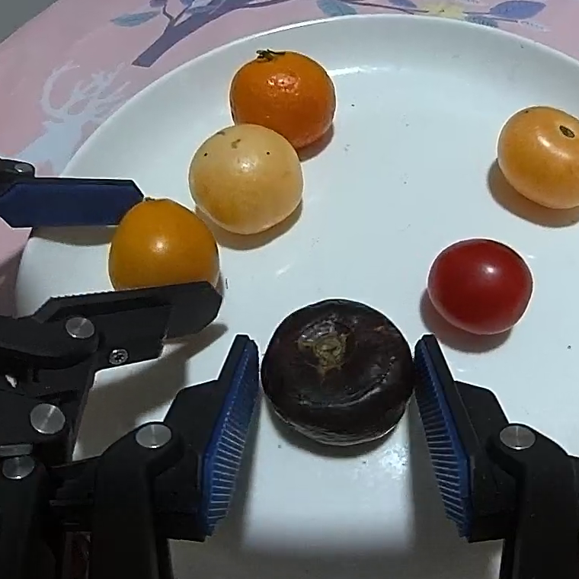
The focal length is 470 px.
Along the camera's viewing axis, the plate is 0.103m out.
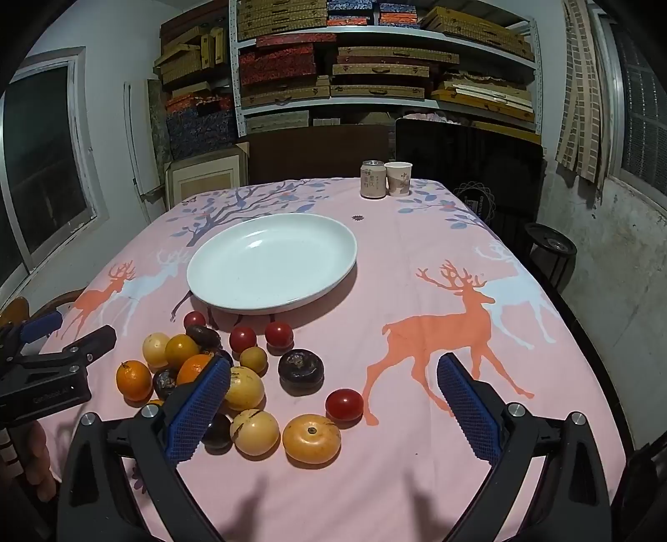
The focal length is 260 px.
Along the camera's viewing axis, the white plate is 0.387m out.
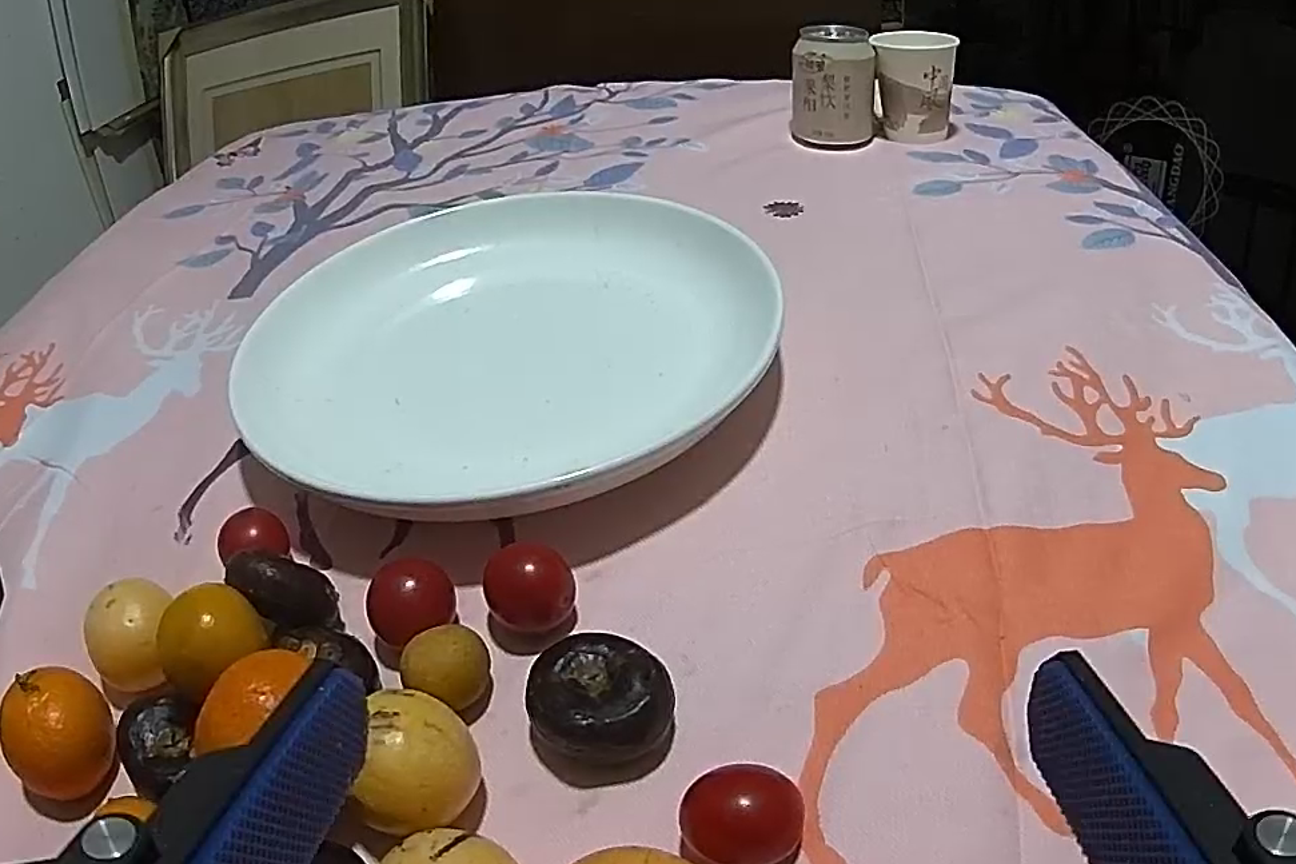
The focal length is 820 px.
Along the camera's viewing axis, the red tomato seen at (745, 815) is 0.187m out.
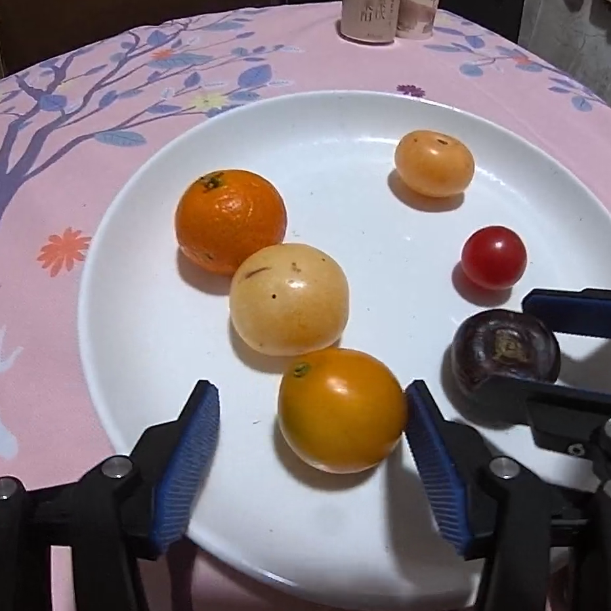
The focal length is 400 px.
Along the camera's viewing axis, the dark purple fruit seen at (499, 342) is 0.133m out.
